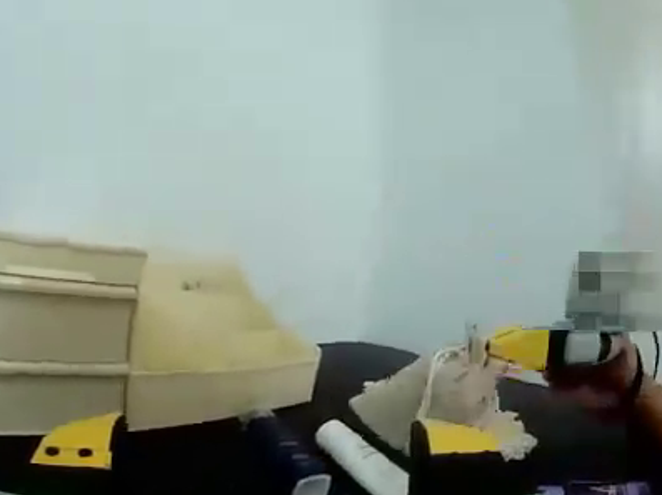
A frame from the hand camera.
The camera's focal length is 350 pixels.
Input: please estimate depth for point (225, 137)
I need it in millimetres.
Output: 511 millimetres
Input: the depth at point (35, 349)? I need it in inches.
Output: 6.4 inches
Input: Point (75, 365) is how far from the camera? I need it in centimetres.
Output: 18.6 centimetres
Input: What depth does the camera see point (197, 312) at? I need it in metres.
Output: 0.382 metres
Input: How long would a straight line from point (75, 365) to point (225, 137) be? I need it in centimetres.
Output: 41.3 centimetres
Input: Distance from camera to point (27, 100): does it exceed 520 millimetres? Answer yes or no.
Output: no
